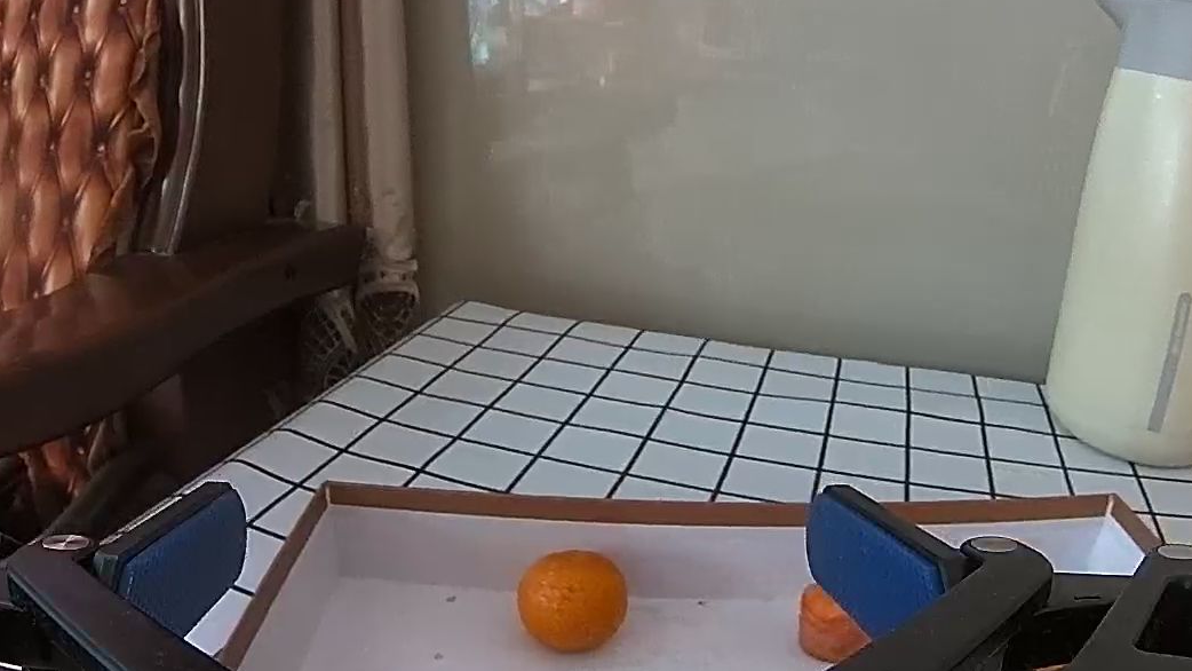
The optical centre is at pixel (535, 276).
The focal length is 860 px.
[request] Estimate the camera-relative 3D coordinates of the mandarin. Units: cm. Axes: x right, y down, z forward.
[reply] 1.5, 10.8, 28.2
